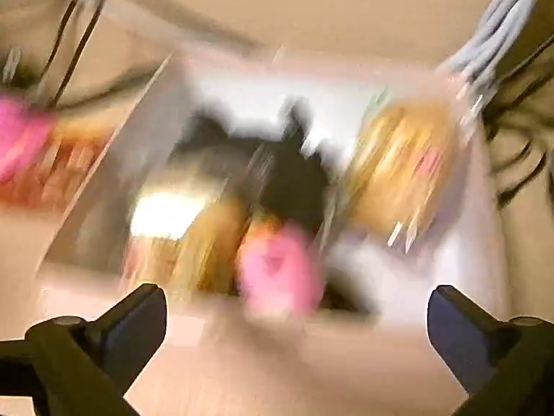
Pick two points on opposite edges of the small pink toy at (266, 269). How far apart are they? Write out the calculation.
Physical size ≈ 3.6 cm
Edges: (237, 269), (321, 269)
Apparent size = 321 - 237 = 84 px
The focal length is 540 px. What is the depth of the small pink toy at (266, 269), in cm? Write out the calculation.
Distance from the camera = focal length * physical size / apparent size = 540 * 3.6 / 84 = 23.1 cm
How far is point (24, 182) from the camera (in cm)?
32.9
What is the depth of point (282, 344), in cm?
20.7
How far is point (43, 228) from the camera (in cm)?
31.1
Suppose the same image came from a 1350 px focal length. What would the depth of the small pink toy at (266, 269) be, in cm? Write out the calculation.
Distance from the camera = focal length * physical size / apparent size = 1350 * 3.6 / 84 = 57.9 cm
